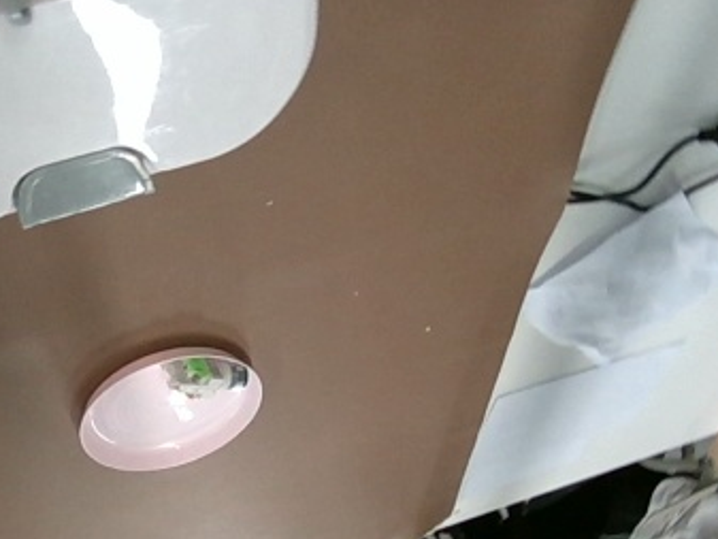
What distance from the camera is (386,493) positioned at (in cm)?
117.1

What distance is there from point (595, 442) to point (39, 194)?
1.165m

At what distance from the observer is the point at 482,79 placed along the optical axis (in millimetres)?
663

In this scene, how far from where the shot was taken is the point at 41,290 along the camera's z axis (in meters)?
0.620

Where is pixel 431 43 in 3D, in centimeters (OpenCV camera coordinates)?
(4.8, -15.7, 61.5)

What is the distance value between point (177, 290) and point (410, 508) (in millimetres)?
699

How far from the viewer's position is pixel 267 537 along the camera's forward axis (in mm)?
1126

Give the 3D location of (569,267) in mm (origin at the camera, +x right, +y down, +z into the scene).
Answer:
(221, 1, 923)

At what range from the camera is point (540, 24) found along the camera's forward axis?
0.647 m

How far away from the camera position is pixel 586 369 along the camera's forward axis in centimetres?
113.7

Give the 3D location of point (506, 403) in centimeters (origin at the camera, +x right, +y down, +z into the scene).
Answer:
(19.2, 18.0, 111.7)

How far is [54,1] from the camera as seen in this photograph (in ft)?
1.040

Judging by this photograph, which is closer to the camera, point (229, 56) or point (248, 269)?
point (229, 56)

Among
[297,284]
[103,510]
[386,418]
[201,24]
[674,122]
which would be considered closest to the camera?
[201,24]

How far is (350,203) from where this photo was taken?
698 millimetres

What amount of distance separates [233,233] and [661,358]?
0.769 m

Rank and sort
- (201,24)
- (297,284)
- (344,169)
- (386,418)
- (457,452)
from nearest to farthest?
(201,24), (344,169), (297,284), (386,418), (457,452)

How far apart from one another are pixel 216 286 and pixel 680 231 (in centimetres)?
52.7

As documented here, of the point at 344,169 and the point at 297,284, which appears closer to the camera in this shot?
the point at 344,169

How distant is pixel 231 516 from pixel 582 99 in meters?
0.652

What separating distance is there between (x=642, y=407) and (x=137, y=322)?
0.905 meters

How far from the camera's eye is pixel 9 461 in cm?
75.6

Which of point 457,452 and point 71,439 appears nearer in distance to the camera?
point 71,439
